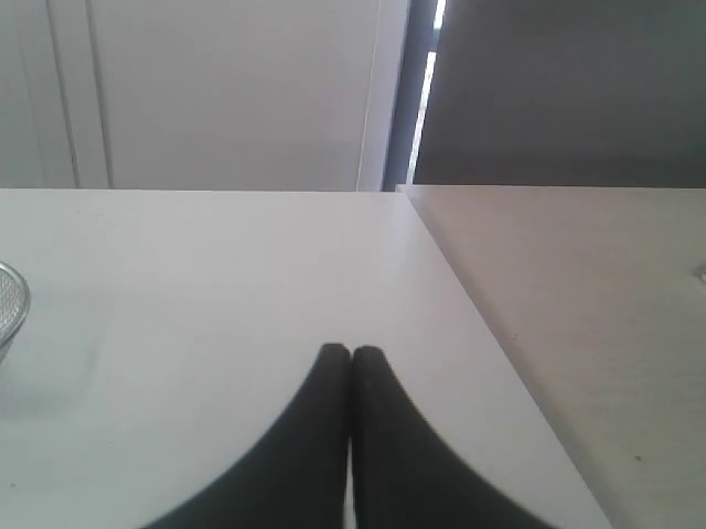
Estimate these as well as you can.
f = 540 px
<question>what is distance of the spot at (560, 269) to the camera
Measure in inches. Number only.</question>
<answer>25.7</answer>
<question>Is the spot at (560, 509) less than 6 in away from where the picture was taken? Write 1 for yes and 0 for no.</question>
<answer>0</answer>
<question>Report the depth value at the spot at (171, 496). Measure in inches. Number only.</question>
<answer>14.6</answer>
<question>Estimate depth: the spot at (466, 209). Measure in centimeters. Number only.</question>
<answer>77.5</answer>
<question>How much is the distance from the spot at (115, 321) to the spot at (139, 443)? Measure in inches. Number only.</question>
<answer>5.9</answer>
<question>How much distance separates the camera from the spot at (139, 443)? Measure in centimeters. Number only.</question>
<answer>40.6</answer>
